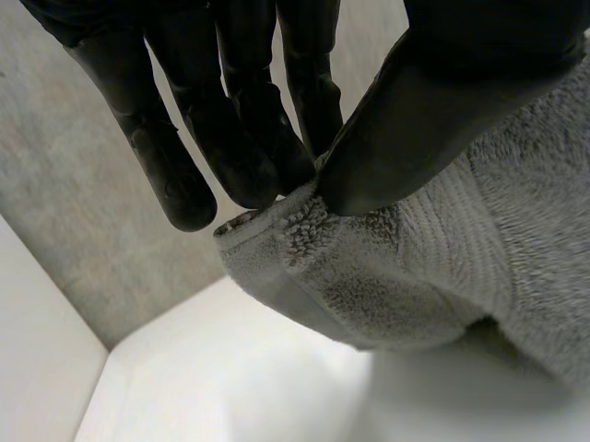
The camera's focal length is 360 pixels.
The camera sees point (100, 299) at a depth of 64.8 cm.
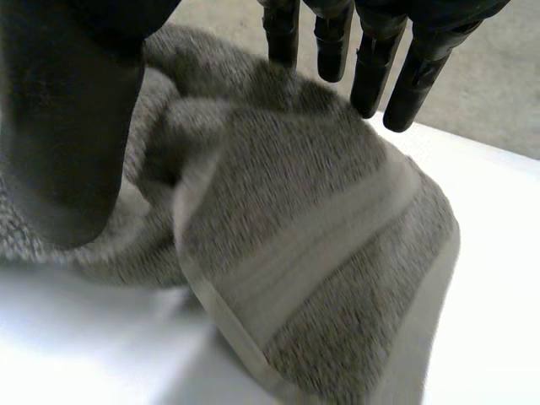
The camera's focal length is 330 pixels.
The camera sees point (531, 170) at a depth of 54.9 cm.
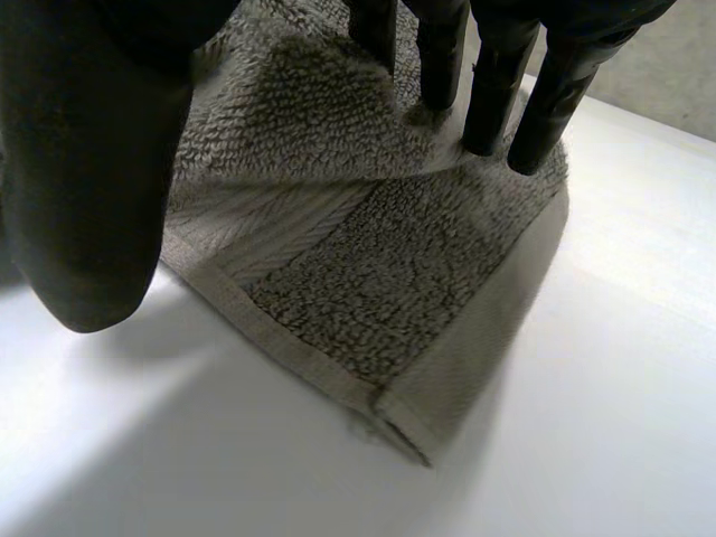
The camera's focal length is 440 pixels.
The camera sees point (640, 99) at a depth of 59.6 cm.
